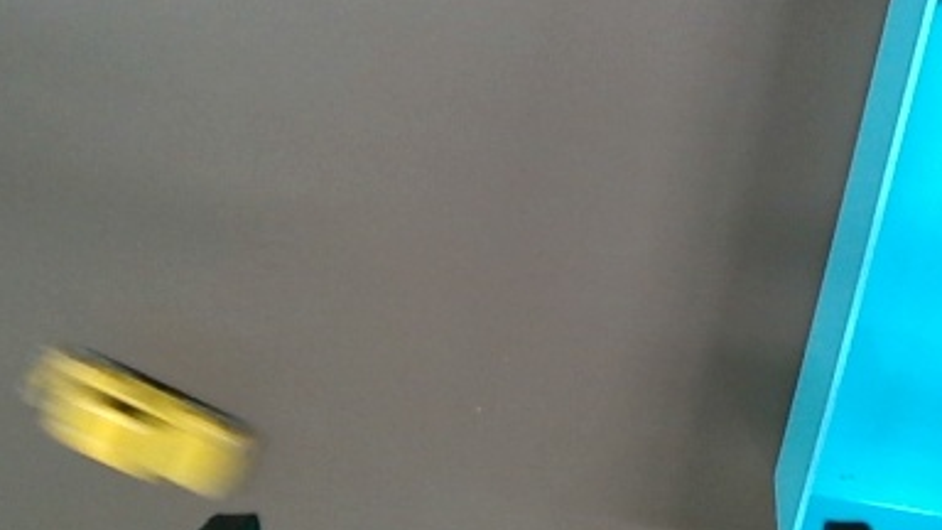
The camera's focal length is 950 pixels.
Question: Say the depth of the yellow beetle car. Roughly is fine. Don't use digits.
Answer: fifty-six centimetres

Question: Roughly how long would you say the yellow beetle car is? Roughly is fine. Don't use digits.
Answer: fourteen centimetres

